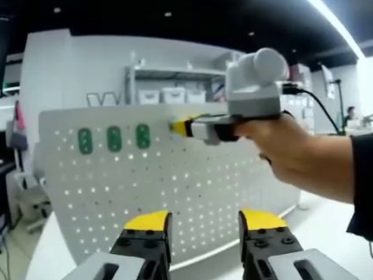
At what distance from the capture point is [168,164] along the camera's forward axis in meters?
0.345

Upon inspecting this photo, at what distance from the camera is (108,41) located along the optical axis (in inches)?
95.23

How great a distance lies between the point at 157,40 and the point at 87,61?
3.988 ft

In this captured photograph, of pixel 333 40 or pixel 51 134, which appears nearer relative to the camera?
pixel 51 134

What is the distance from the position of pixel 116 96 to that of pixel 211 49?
77.29 inches

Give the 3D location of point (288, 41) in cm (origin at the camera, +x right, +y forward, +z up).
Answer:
(213.0, 307.3, 204.7)

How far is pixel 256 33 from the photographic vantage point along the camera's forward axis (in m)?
2.809

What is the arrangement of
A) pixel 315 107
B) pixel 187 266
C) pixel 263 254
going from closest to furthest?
pixel 263 254, pixel 187 266, pixel 315 107

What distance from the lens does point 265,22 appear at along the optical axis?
2474 mm

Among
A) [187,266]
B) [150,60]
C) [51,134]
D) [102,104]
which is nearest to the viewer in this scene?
[51,134]

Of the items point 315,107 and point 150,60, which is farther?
point 315,107

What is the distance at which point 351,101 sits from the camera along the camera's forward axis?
347.7 cm

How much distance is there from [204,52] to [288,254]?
3.531 metres

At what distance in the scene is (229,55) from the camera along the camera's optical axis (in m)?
2.737

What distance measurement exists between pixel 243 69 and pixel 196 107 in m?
0.185

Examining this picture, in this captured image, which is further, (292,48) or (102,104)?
(292,48)

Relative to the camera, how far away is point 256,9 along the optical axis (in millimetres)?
2175

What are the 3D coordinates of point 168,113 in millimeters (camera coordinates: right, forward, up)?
(-32, 339, 49)

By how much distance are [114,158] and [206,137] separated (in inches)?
6.53

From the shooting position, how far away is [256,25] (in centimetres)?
257.7

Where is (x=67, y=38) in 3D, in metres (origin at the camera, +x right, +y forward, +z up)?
(-1.834, 2.033, 1.444)

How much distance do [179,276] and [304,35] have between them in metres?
4.220

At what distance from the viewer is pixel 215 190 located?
0.395 metres
